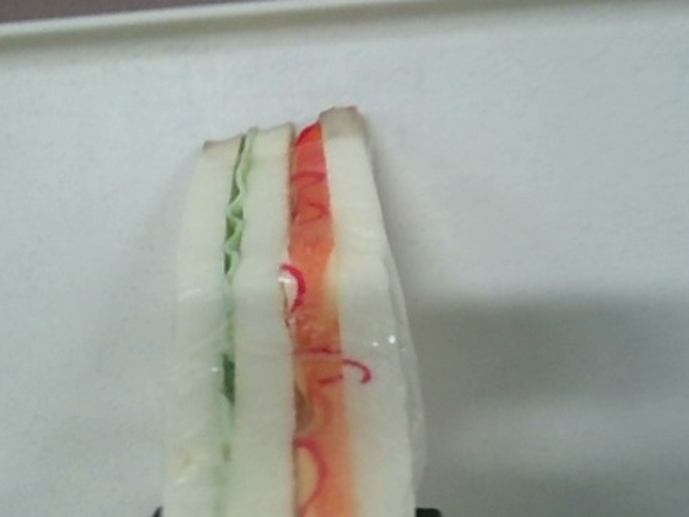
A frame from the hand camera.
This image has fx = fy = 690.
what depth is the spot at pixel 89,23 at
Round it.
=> The camera is 8 inches from the spot at pixel 89,23.
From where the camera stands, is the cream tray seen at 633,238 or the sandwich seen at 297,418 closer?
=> The nearer one is the sandwich.
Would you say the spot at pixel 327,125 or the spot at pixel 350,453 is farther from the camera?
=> the spot at pixel 327,125
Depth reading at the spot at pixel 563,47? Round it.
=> Around 8 inches.
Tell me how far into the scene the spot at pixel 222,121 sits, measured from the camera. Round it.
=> I'd say 8 inches.
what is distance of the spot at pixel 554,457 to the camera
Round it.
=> Maybe 8 inches.
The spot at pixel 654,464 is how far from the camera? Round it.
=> Its depth is about 8 inches.
